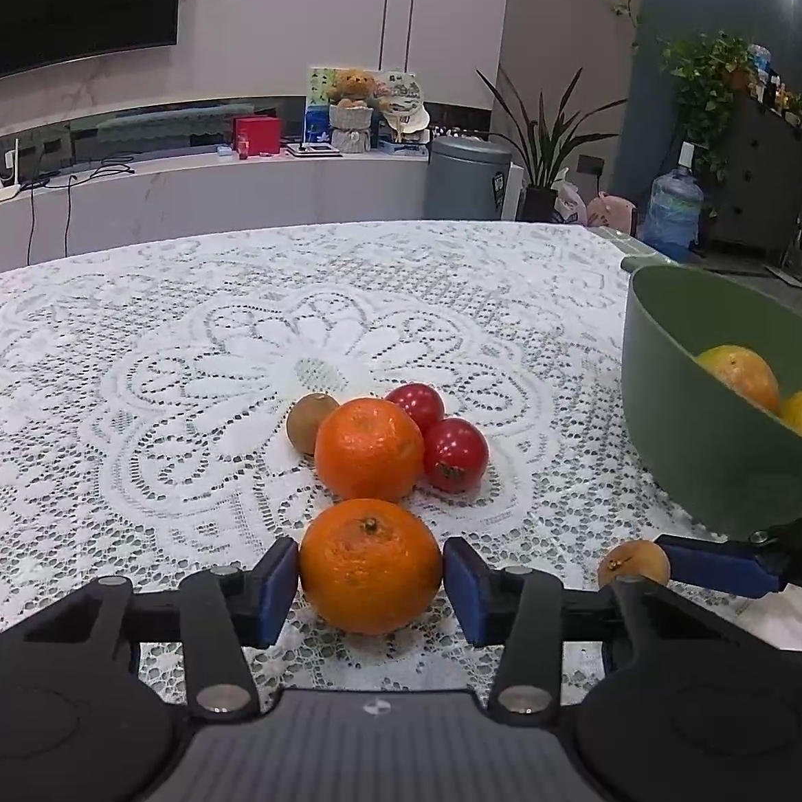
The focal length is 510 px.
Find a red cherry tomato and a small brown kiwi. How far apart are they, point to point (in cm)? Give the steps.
Red cherry tomato: pixel (455, 456), depth ≈ 20.6 cm
Small brown kiwi: pixel (310, 410), depth ≈ 22.4 cm
Offset in the image plane ≈ 6.4 cm
Depth offset = 22.4 − 20.6 = 1.8 cm
Total distance = √(offset in the image plane² + depth offset²) = √(6.4² + 1.8²) = 6.6 cm
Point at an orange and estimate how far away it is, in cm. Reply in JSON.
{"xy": [371, 562], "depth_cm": 13.8}
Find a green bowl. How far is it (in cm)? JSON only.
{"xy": [726, 460], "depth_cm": 16.8}
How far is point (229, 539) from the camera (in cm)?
19.1
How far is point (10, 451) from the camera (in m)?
0.214
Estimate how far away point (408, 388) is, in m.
0.236
